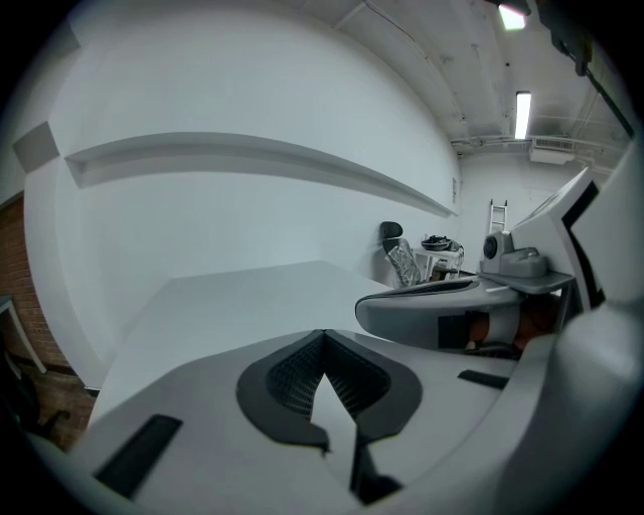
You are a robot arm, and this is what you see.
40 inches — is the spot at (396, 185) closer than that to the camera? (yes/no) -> no
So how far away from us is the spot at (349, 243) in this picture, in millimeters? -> 1302 millimeters
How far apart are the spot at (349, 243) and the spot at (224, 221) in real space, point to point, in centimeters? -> 96.1 centimeters
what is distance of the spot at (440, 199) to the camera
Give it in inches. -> 79.2 inches
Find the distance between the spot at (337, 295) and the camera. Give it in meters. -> 0.618 meters
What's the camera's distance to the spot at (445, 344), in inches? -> 2.8 inches
